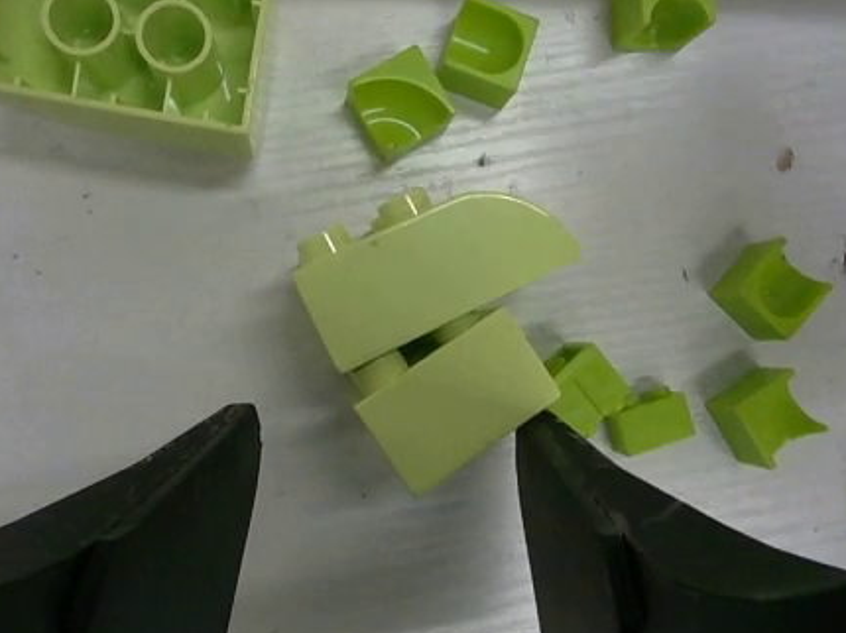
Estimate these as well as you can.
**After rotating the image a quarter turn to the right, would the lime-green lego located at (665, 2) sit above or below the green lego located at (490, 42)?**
below

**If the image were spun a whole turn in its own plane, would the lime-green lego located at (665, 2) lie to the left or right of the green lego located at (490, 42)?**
right

